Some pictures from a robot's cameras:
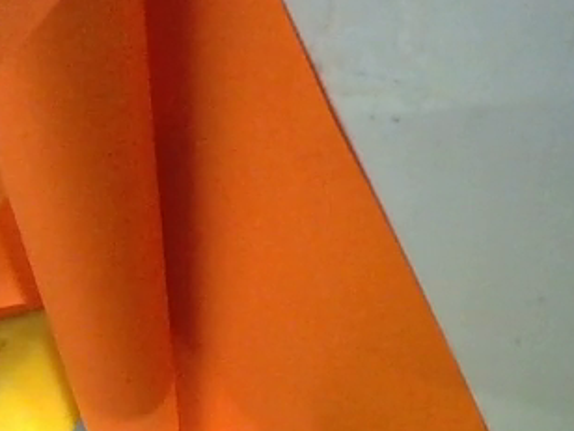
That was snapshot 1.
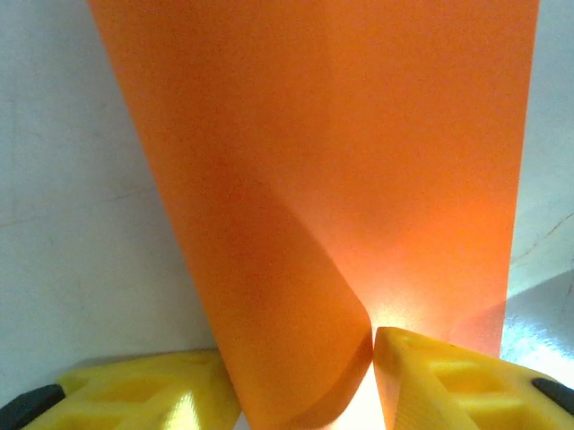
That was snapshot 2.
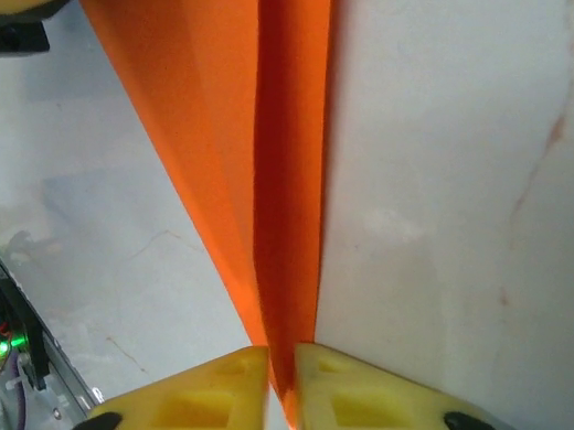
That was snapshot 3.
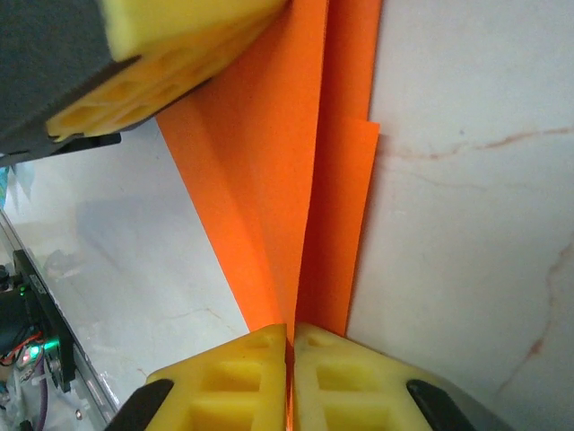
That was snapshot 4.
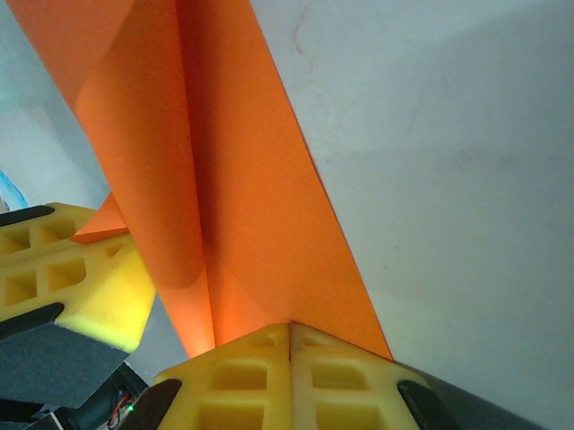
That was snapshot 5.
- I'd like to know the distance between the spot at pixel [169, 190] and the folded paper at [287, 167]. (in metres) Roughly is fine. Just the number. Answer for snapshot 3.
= 0.05
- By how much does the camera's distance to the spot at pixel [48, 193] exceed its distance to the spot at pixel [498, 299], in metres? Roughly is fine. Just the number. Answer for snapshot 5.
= 0.21
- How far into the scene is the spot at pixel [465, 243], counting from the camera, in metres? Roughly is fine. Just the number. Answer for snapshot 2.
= 0.10
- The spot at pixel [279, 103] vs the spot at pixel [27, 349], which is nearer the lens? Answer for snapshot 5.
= spot at pixel [279, 103]
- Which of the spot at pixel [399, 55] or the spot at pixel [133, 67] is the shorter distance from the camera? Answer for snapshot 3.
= spot at pixel [399, 55]
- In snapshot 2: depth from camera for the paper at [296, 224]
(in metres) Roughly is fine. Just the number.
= 0.07
